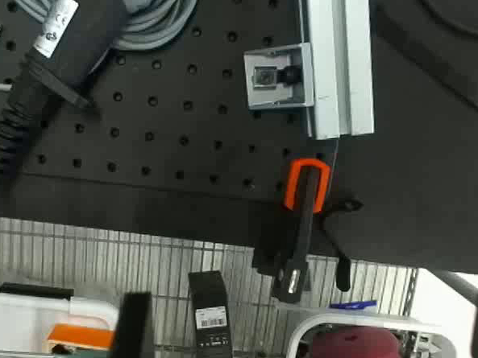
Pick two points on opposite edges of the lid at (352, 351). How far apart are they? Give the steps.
True size ≈ 15.1 cm
Endpoints: (309, 351), (398, 351)
Apparent size = 398 - 309 = 89 px
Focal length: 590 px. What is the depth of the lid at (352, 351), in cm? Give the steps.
Depth = focal length · true size / apparent size = 590 · 15.1 / 89 = 100.1 cm
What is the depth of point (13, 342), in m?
0.96
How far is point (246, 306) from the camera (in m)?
1.17
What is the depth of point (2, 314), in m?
0.95
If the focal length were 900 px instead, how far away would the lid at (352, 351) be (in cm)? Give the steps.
Depth = focal length · true size / apparent size = 900 · 15.1 / 89 = 152.7 cm
